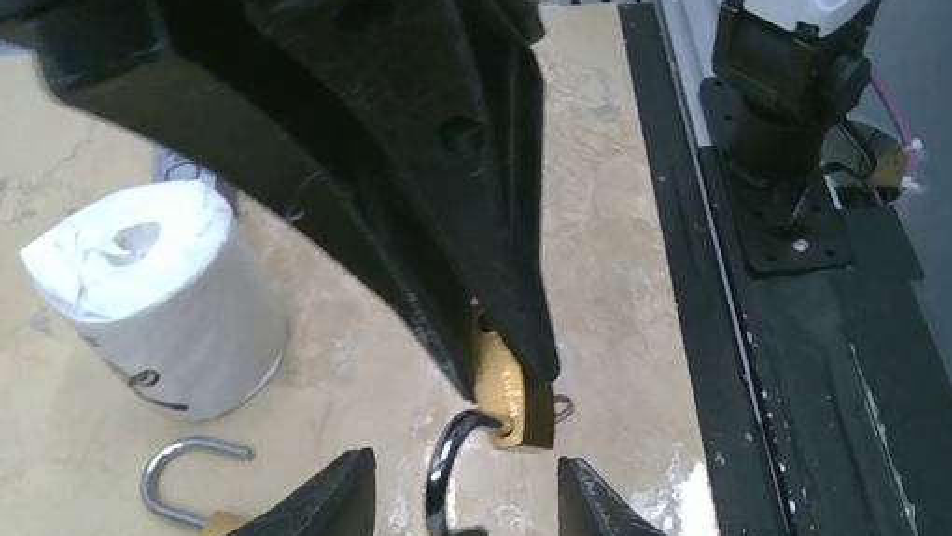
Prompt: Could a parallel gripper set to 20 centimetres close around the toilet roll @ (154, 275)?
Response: yes

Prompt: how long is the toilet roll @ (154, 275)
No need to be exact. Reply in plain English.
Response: My estimate is 14 centimetres.

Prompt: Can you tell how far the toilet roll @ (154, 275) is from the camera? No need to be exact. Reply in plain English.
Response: 39 centimetres from the camera.

